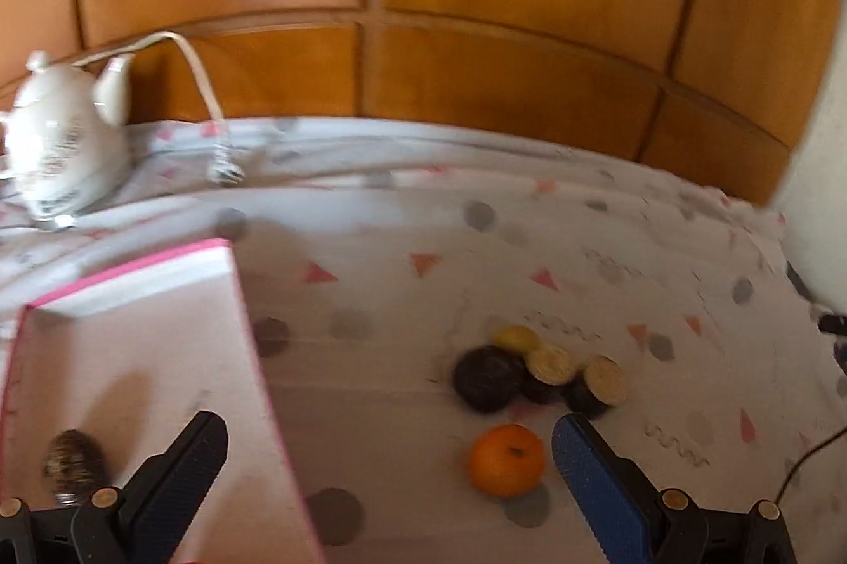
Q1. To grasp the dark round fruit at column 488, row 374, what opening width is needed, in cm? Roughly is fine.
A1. About 4cm, judging by the image.

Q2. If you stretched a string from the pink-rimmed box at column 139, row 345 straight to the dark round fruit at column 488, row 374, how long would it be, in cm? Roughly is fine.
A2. Approximately 22cm.

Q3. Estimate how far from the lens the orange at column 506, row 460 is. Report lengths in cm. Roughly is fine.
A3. Roughly 17cm.

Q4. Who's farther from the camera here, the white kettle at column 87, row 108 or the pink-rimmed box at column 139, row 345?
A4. Farther: the white kettle

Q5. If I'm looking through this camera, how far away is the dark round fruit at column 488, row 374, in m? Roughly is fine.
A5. The depth is 0.22m.

